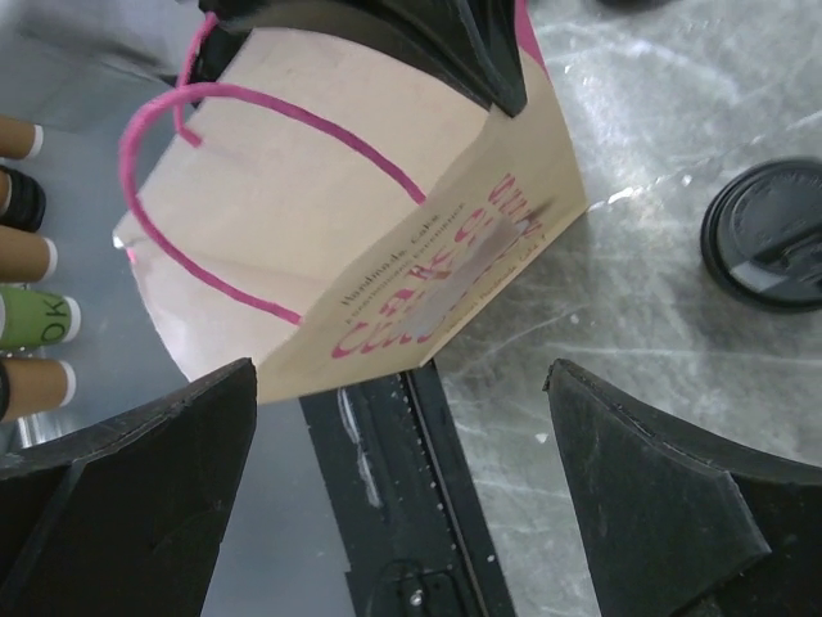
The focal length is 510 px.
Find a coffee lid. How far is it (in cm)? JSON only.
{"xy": [763, 221], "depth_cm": 28.4}
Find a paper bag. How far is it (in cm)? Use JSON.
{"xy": [329, 256], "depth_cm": 21.9}
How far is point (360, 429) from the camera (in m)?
0.501
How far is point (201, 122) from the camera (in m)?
0.242
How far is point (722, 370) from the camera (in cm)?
39.0
